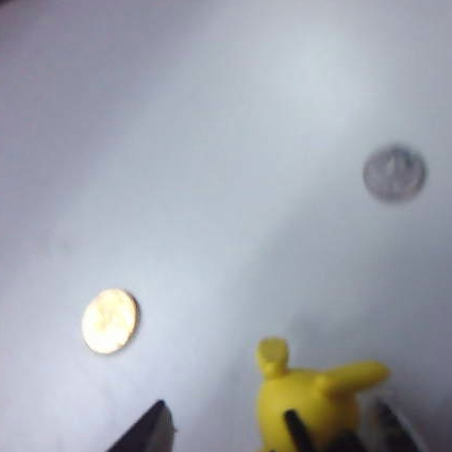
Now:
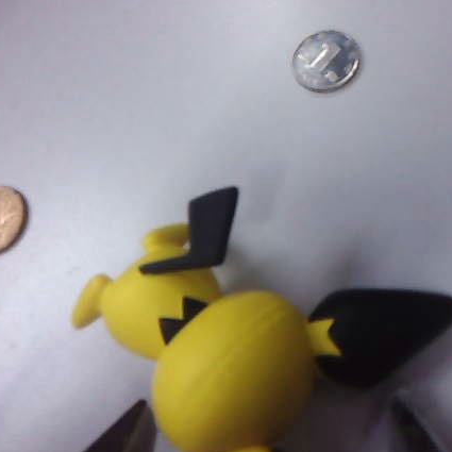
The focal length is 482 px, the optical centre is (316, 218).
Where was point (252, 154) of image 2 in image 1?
[331, 258]
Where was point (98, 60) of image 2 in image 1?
[197, 178]
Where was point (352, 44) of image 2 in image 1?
[415, 159]
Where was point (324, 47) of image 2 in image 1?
[391, 160]
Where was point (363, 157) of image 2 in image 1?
[432, 260]
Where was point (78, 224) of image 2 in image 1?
[182, 324]
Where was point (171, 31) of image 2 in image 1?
[257, 151]
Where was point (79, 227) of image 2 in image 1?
[183, 326]
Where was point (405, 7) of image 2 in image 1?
out of view
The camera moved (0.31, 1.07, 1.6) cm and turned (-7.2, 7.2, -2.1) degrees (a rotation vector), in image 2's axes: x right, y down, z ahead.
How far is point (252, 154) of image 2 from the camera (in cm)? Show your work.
In image 1: (331, 258)
Lens distortion: small
Corrected for the turn = (331, 258) rotated by (7.2, -7.2, 2.1) degrees = (270, 197)
Parallax in y = 197 - 154 = 43 px
Pixels from centre = 197 - 218 = -21 px
Depth = (focal length · move down - pixels from centre · move ahead) / parallax = (482 · 1.07 - (-21) · 1.6) / 43 = (515.74 - (-33.6)) / 43 = 549.34 / 43 = 12.8 cm
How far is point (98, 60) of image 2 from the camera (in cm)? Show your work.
In image 1: (197, 178)
Lens distortion: small
Corrected for the turn = (197, 178) rotated by (7.2, -7.2, 2.1) degrees = (130, 107)
Parallax in y = 107 - 60 = 47 px
Pixels from centre = 107 - 218 = -111 px
Depth = (focal length · move down - pixels from centre · move ahead) / parallax = (482 · 1.07 - (-111) · 1.6) / 47 = (515.74 - (-177.6)) / 47 = 693.34 / 47 = 14.8 cm
